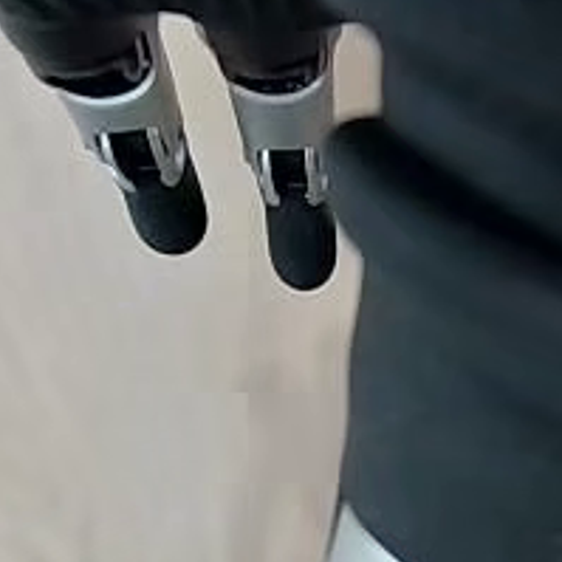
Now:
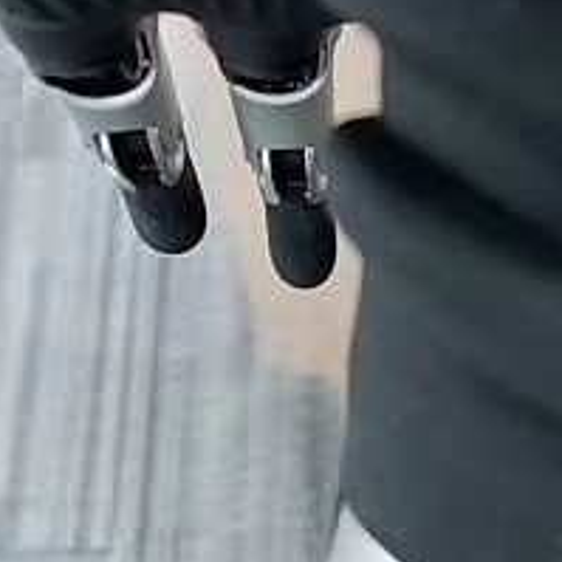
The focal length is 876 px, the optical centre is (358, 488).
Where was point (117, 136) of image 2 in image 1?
on the gripper
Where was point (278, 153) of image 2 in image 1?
on the gripper
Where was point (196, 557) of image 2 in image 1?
out of view
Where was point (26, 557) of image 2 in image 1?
out of view
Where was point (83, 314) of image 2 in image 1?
out of view
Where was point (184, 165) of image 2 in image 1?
on the gripper
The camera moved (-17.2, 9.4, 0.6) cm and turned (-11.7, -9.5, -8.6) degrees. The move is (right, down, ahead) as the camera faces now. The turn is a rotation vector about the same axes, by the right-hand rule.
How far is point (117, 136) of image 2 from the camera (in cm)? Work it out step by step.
In image 1: it moves with the camera, so can't triangulate
Depth ≈ 13.8 cm
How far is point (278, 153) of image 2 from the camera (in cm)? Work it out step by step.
In image 1: it moves with the camera, so can't triangulate
Depth ≈ 14.1 cm
